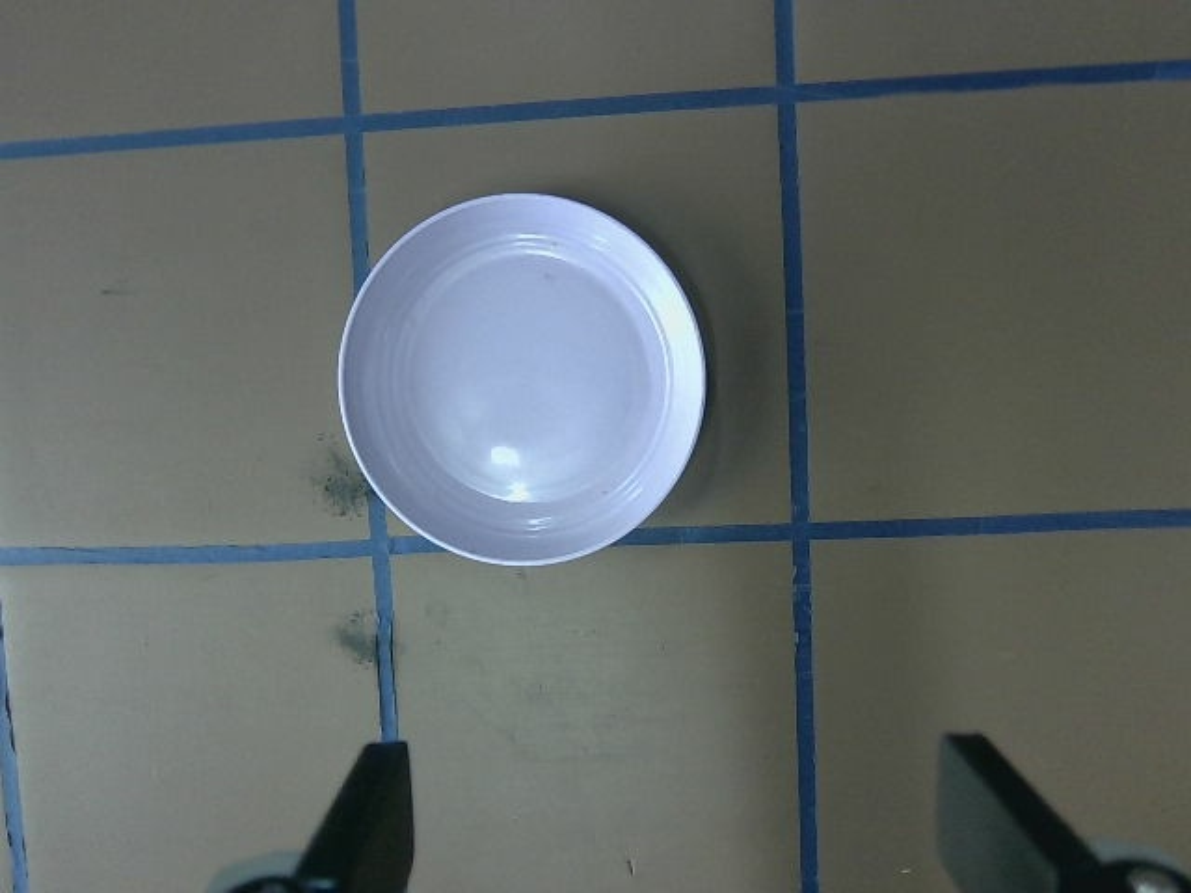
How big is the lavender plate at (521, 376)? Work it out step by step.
Physical span ~ 19.9 cm
Edges: (521, 194), (521, 566)
Apparent span = 566 - 194 = 372 px
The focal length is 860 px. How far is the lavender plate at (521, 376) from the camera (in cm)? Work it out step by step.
Distance from the camera = focal length * physical span / apparent span = 860 * 19.9 / 372 = 46.0 cm
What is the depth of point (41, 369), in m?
0.51
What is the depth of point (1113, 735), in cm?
47.6
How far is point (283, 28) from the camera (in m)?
0.48
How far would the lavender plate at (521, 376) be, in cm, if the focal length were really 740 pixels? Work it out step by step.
Distance from the camera = focal length * physical span / apparent span = 740 * 19.9 / 372 = 39.6 cm
